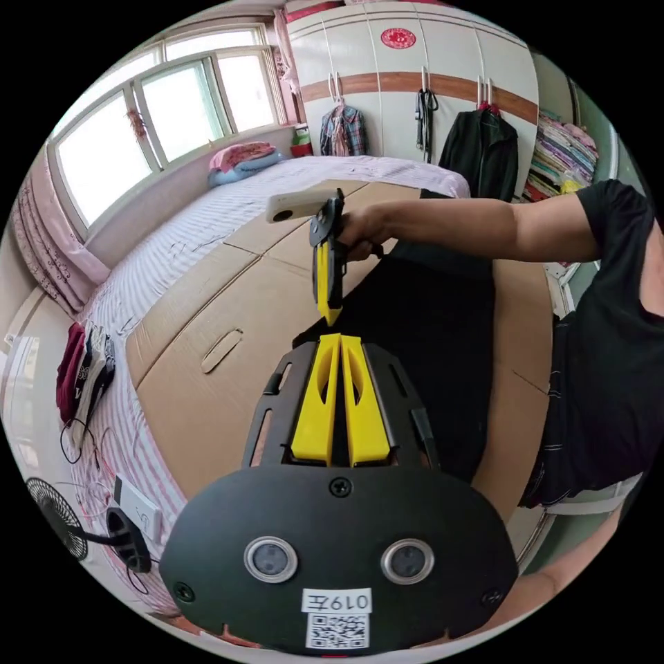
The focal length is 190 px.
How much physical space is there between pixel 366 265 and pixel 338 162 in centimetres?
205.9

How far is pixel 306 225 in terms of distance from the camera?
32.03 inches

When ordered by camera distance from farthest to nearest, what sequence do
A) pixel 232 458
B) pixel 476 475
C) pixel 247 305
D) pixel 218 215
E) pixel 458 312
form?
pixel 218 215, pixel 247 305, pixel 458 312, pixel 232 458, pixel 476 475

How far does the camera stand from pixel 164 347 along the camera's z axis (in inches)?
22.16

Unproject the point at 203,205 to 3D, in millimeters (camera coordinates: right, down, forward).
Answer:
(-1552, -1587, 1673)

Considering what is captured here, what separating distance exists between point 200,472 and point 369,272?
28.57 inches

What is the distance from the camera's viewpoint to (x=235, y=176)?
190.1 centimetres

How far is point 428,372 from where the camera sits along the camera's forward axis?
1.283 feet

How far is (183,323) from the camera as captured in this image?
1.984ft

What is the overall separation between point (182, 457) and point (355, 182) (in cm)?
169.6

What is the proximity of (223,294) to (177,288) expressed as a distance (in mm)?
367

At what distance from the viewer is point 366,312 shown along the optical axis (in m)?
0.49

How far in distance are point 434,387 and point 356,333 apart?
0.707 ft

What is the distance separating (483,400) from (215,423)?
633 mm

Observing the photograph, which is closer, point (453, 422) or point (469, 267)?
point (453, 422)

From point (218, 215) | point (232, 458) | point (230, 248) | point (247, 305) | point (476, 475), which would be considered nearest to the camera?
point (476, 475)

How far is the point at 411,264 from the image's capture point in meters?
0.54

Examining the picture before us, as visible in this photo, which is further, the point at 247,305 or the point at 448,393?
the point at 247,305

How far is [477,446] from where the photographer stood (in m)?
0.29

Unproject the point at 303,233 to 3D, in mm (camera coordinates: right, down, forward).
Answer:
(-135, -459, 772)

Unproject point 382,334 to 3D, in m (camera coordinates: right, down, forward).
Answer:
(0.115, -0.010, 0.451)

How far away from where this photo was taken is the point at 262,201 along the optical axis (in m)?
1.26

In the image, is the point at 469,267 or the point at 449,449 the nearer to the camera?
the point at 449,449
